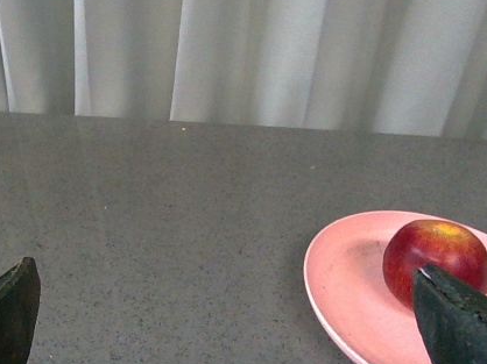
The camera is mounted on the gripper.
> Estimate how much forward motion is left before the fingertips draw level with the apple. Reply in plain English.
Depth-wise, along the approach, the apple lies in front of the fingers by 20.9 centimeters.
> which way to nudge the arm for the plate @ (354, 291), left or right
Reply in plain English.
The lateral correction needed for the plate is to the right.
> How far forward, along the gripper's axis, is the plate from the tips of the jaws? Reply in plain English.
Measured along the approach axis, the fingertips are short of the plate by 23.3 centimeters.
> What is the lateral distance, with direction, from the gripper tips to the apple? Reply in plain English.
To line the gripper up with the apple, it needs to move 19.5 centimeters right.
